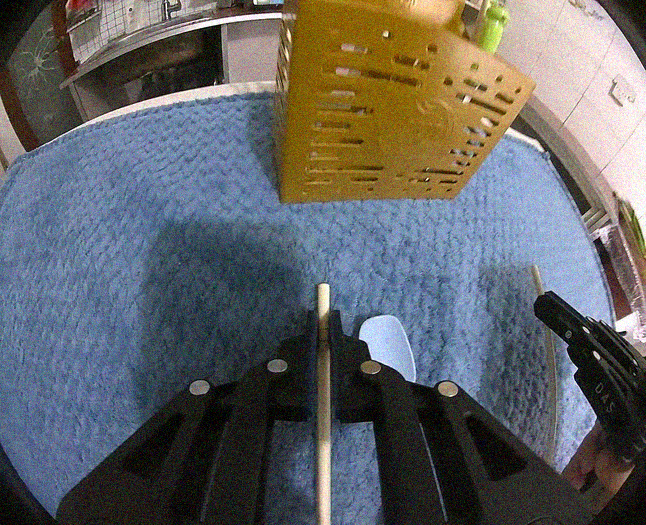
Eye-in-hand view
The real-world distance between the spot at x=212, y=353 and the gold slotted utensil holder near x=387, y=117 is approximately 15.4 centimetres.
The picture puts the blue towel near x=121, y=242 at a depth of 13.2 centimetres.
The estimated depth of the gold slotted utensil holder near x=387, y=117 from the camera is 11.2 centimetres.
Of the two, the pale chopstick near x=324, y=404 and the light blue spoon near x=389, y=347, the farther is the light blue spoon.
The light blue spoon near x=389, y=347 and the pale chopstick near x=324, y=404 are 4.9 centimetres apart.
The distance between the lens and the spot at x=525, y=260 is 18.4 centimetres.
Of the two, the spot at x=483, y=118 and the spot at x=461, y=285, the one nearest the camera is the spot at x=483, y=118.
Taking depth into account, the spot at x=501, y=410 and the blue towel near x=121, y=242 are 29.6 centimetres apart.
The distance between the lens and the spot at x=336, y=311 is 12.3 centimetres.
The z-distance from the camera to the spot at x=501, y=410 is 12.0 centimetres.
